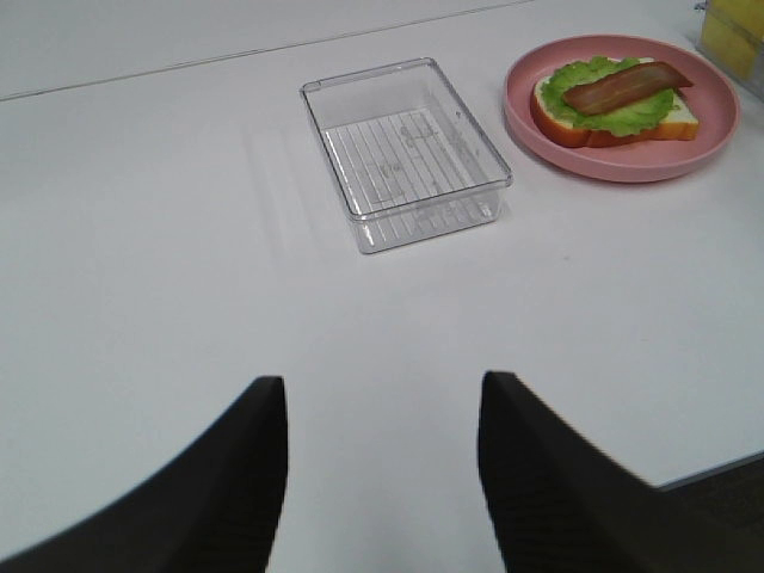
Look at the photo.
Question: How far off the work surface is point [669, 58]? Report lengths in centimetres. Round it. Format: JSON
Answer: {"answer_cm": 3}

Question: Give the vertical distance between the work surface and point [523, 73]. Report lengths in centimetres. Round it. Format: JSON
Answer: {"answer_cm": 2}

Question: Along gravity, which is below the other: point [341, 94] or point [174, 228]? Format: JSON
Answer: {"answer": "point [174, 228]"}

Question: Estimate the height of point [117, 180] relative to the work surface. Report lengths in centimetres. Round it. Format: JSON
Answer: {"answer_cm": 0}

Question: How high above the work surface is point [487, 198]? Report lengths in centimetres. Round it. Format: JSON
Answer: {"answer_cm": 3}

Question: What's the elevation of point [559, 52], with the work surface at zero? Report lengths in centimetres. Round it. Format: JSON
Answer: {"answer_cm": 2}

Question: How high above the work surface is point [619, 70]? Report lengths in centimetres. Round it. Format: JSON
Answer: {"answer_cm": 3}

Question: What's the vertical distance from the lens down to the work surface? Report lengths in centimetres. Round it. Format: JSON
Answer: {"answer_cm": 36}

